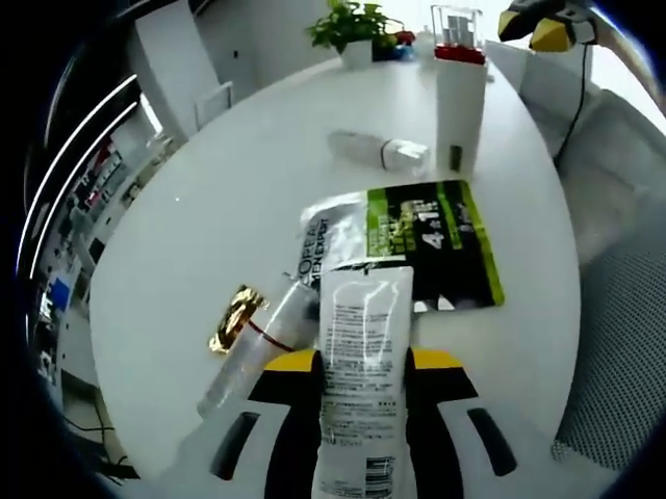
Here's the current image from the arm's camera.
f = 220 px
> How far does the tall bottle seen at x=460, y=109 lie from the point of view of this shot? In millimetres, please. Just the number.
125
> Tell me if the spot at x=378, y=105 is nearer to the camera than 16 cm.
no
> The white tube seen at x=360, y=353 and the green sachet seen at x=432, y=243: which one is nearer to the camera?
white tube
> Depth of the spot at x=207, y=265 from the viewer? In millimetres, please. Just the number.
198
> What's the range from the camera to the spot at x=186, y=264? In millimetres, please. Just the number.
209
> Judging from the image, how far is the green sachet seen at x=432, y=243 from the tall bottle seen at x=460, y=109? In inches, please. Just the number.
4.3
